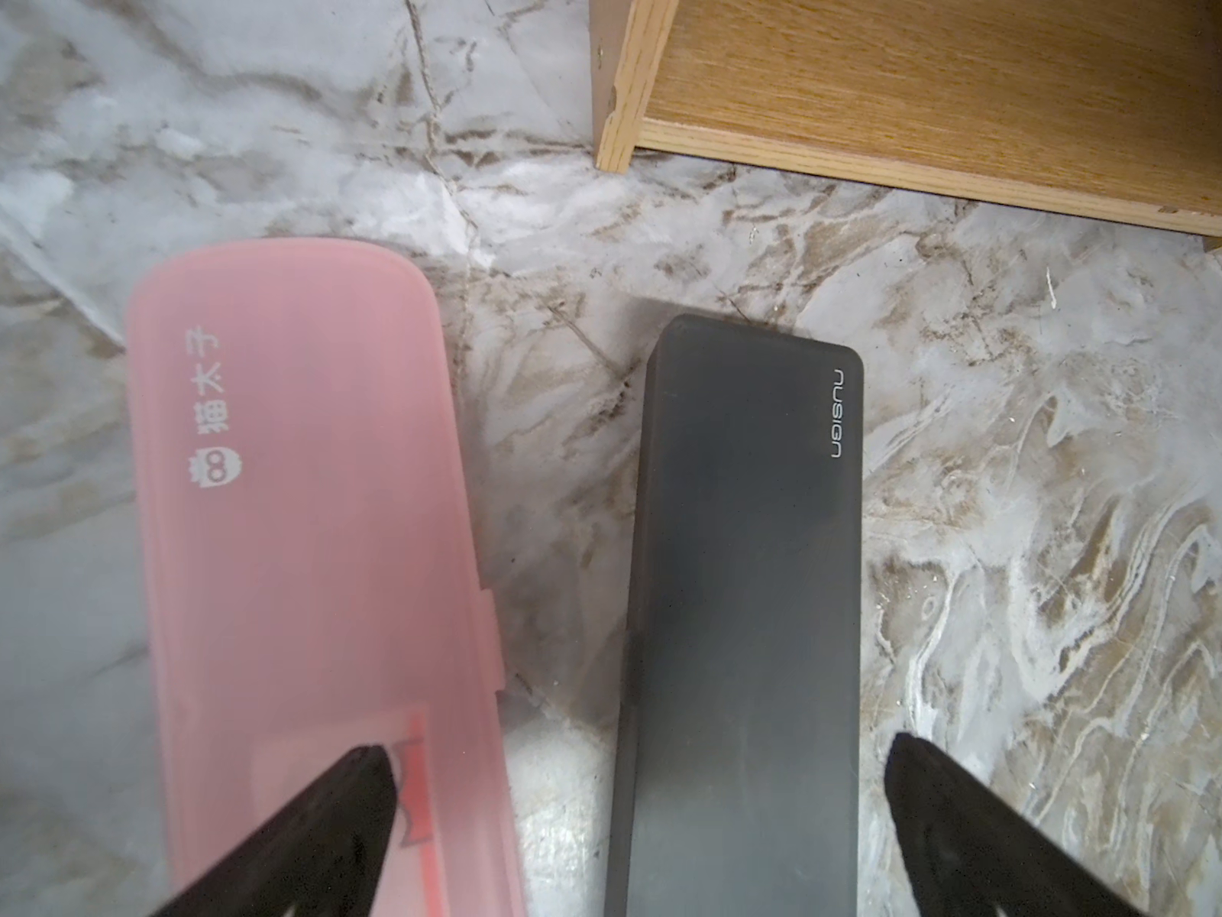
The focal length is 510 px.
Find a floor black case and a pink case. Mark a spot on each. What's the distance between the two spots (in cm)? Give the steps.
Floor black case: pixel (750, 556), depth ≈ 14.9 cm
Pink case: pixel (296, 515), depth ≈ 12.7 cm
Gap across the image ≈ 11.7 cm
Depth gap = 14.9 − 12.7 = 2.2 cm
Straight-line distance = √(gap across the image² + depth gap²) = √(11.7² + 2.2²) = 11.9 cm
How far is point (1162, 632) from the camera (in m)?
0.22
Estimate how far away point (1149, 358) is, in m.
0.24
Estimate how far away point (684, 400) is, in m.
0.15
